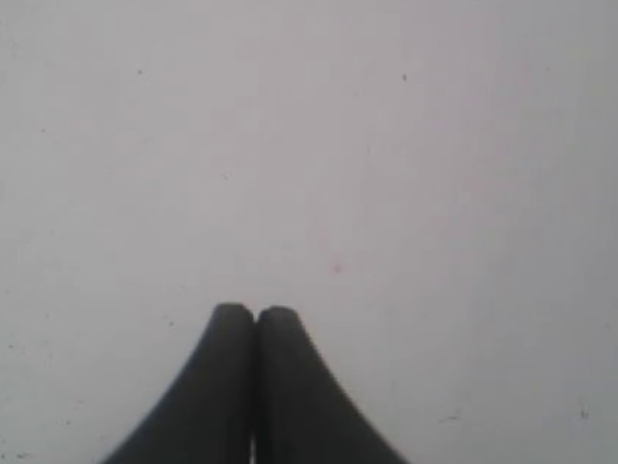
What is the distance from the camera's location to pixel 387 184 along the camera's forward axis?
11.05 inches

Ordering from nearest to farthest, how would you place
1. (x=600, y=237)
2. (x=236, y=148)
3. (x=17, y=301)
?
(x=17, y=301)
(x=236, y=148)
(x=600, y=237)

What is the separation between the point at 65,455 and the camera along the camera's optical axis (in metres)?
0.245

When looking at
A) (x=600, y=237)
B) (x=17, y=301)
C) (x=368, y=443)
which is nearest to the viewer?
(x=368, y=443)

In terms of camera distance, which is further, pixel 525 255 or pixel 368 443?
pixel 525 255

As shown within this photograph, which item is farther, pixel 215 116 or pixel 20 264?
pixel 215 116

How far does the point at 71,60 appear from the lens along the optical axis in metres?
0.266

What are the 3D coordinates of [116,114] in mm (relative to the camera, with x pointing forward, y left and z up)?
(266, 72, 44)

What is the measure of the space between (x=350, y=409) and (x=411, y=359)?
7.33 inches

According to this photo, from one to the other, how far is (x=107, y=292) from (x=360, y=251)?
0.093 metres

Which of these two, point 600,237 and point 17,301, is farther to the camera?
point 600,237

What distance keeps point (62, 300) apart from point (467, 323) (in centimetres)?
14.6

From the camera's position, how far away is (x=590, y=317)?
0.286 metres

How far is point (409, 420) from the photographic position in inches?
10.55

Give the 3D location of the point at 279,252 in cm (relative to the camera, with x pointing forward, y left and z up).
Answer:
(26.9, 1.1, -0.8)

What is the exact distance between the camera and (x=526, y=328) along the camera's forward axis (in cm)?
28.1

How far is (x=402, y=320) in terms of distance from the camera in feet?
0.896

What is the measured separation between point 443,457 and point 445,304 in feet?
0.172

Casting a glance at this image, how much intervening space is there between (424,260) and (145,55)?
131 mm

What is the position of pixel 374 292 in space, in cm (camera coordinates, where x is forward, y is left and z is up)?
(27.3, -2.4, -2.2)

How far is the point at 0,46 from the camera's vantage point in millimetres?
262

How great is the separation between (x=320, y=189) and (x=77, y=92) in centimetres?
9.8

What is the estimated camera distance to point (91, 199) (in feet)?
0.852
